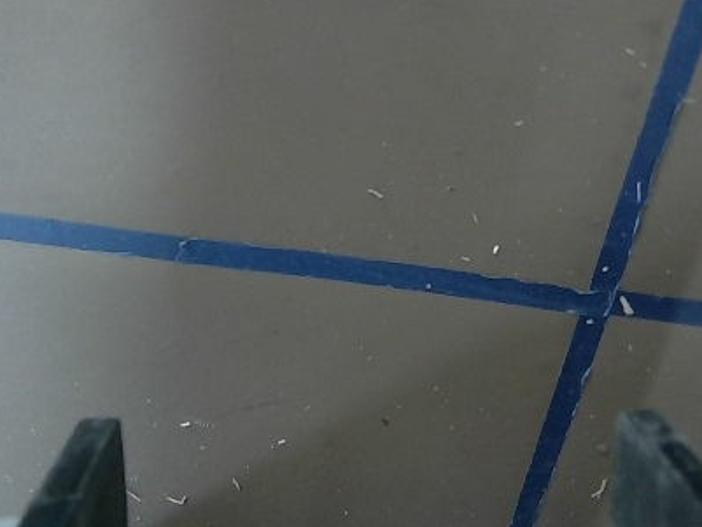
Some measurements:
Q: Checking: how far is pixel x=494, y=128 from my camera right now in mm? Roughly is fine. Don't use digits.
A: Two hundred fifty-two millimetres
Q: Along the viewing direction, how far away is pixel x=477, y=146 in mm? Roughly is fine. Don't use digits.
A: Two hundred fifty-five millimetres
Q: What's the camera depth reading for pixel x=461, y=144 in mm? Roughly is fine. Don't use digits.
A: Two hundred fifty-five millimetres
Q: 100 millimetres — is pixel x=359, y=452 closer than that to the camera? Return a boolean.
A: False
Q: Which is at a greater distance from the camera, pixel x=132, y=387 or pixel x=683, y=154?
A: Pixel x=132, y=387
